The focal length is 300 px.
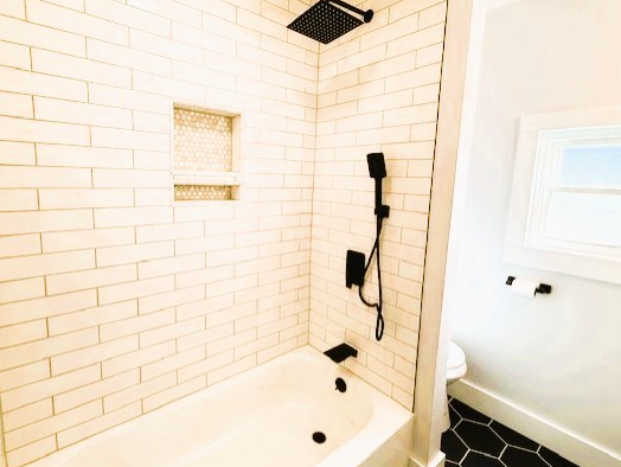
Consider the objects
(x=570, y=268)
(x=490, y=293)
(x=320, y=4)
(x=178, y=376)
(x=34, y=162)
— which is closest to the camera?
(x=34, y=162)

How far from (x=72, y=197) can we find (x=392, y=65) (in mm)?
1609

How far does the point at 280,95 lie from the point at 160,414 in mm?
1840

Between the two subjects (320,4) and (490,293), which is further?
(490,293)

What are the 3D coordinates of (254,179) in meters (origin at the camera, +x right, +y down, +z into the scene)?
(-0.34, -0.32, 1.69)

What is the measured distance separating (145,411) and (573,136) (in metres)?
2.80

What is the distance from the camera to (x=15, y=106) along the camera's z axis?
3.13 feet

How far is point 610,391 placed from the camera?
1811 mm

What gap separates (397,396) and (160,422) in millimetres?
1247

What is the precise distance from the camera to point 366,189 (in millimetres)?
1718

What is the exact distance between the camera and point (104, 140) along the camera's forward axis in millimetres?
1151

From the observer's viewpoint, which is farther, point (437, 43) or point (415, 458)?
point (415, 458)

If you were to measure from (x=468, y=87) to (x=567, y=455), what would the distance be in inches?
85.4

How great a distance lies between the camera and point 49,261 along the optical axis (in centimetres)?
110

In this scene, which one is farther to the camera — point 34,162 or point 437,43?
point 437,43

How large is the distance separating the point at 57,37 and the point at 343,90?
139 centimetres

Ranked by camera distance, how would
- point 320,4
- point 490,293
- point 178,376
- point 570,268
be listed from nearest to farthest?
point 320,4
point 178,376
point 570,268
point 490,293

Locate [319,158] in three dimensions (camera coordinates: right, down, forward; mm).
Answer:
(45, -505, 1951)

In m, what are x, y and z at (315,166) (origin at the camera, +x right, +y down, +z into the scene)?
(0.02, -0.46, 1.98)

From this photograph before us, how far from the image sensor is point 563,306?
1.92 m

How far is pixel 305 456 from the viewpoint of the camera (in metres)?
1.75

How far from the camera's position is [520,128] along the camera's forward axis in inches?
76.7

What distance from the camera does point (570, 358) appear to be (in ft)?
6.29
